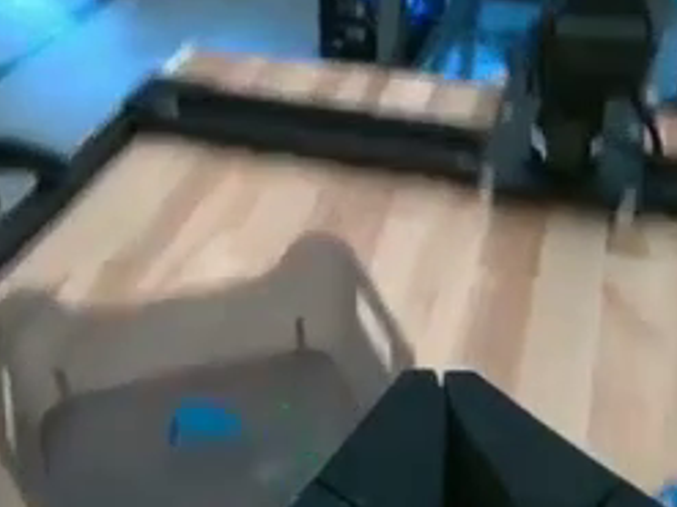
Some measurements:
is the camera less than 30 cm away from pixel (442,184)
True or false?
False.

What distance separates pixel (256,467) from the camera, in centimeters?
Estimated at 47.9 cm.

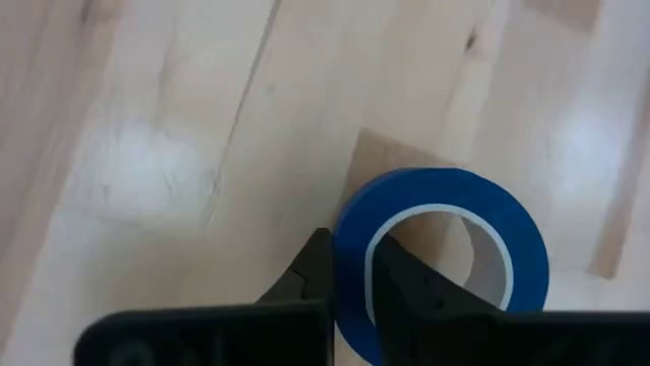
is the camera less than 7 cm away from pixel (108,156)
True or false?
False.

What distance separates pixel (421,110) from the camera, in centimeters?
Estimated at 12.7 cm.

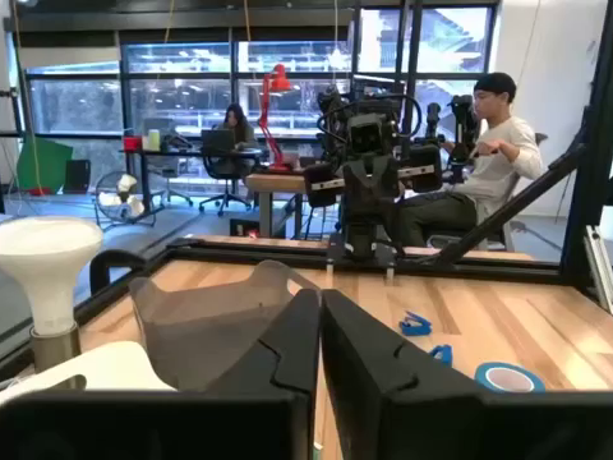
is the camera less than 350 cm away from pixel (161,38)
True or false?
False.

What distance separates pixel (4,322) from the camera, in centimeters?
Estimated at 225.0 cm.

